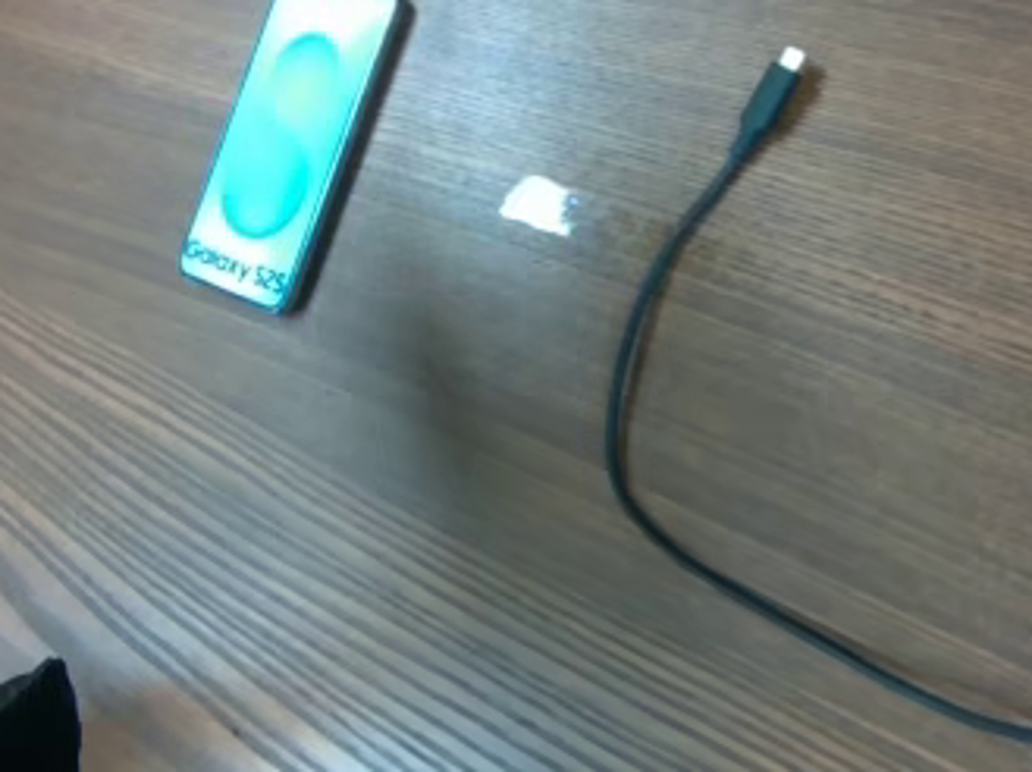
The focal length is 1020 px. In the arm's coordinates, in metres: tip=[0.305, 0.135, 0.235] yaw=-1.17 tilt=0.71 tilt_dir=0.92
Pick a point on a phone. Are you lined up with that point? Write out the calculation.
Phone: at (302, 111)
Where the gripper would land if lowered straight down: (876, 593)
Offset right in the picture: about -0.228 m
Offset up in the picture: about 0.194 m
Picture right, in the arm's axes = (cos(yaw), sin(yaw)) = (cos(-1.17), sin(-1.17)) = (0.390, -0.921)
Picture up, in the arm's axes = (-sin(yaw), cos(yaw)) = (0.921, 0.390)
Move = offset right * picture right + offset up * picture up = -0.228 * (0.390, -0.921) + 0.194 * (0.921, 0.390) = (0.090, 0.286) m
New position = tip + move = (0.305, 0.135) + (0.090, 0.286) = (0.395, 0.421) m
Distance to move = sqrt(0.090^2 + 0.286^2) = 0.300 m
Lined up (within 0.02 m)? 0.300 >= 0.02, so no
